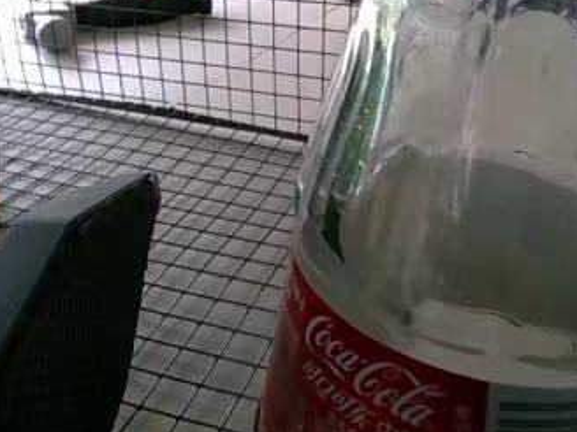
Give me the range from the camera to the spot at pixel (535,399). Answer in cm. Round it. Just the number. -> 6
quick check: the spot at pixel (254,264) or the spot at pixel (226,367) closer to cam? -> spot at pixel (226,367)
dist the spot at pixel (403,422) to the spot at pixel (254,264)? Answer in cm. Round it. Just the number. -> 19
